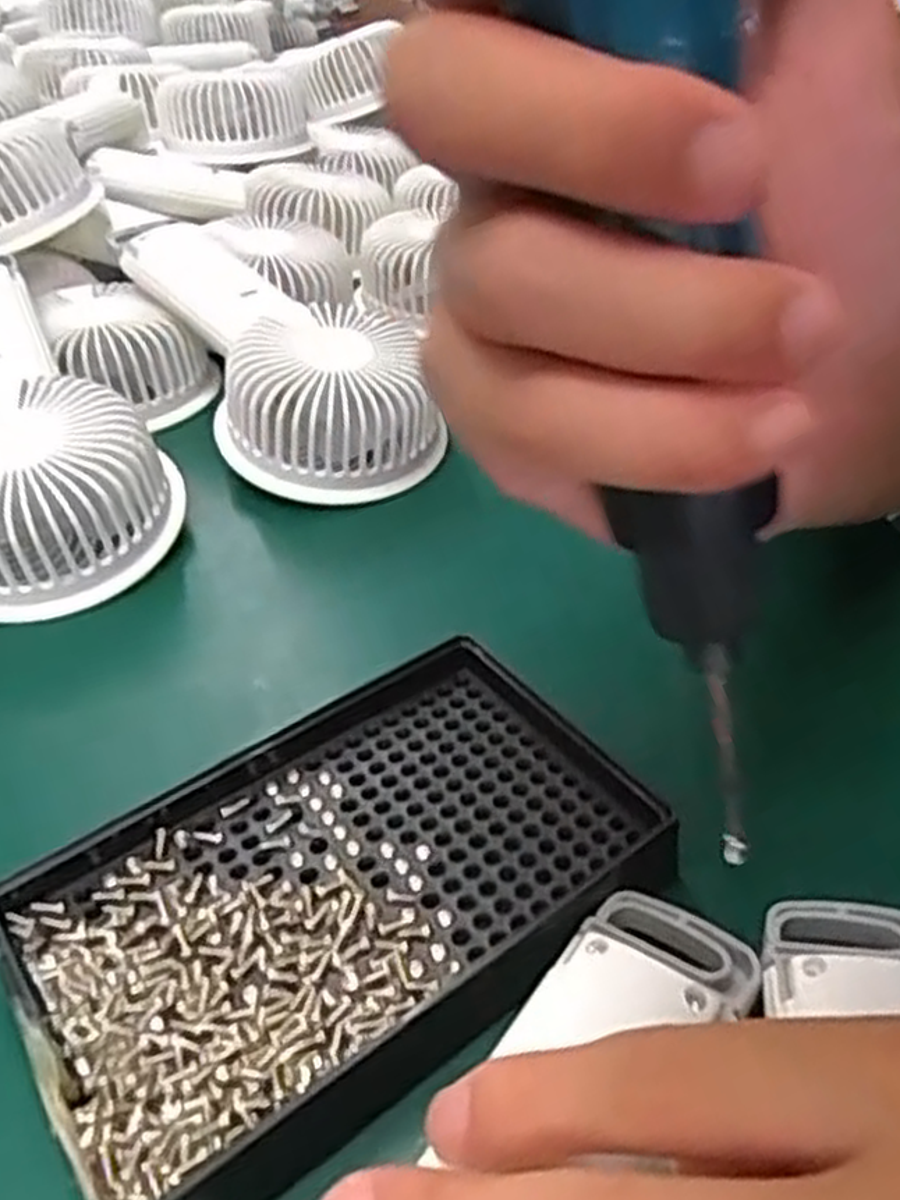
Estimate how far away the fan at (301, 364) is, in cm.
41.9
